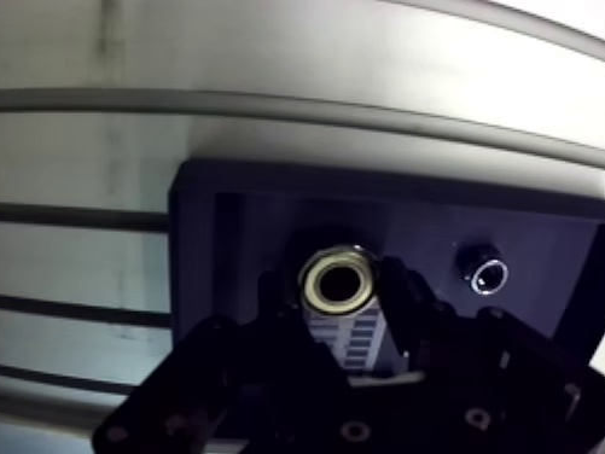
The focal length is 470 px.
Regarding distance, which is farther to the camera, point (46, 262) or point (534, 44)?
point (46, 262)

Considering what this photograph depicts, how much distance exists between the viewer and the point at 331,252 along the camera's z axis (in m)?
0.174

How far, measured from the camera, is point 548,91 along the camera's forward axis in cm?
17.2

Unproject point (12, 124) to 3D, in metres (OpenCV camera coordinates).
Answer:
(-0.115, -0.042, 0.156)

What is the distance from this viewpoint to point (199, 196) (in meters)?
0.147

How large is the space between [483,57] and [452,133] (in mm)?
35

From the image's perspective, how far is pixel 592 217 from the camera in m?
0.168

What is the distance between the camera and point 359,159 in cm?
17.9

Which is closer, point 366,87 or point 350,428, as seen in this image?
point 350,428

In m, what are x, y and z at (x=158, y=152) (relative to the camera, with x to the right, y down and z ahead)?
(-0.054, -0.028, 0.169)

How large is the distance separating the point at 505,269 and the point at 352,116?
93mm

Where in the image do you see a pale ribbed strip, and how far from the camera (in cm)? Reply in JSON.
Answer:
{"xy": [352, 341], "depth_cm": 20.9}

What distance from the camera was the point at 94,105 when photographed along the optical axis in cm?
16.2

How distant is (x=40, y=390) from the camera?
0.719ft

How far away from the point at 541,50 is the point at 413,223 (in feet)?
0.305

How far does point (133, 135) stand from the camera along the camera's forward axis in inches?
6.49

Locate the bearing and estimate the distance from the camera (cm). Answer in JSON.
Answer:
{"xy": [338, 280], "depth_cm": 18.1}

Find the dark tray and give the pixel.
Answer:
[231, 199]

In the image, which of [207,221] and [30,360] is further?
[30,360]

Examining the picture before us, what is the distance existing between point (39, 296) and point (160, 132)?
0.333ft
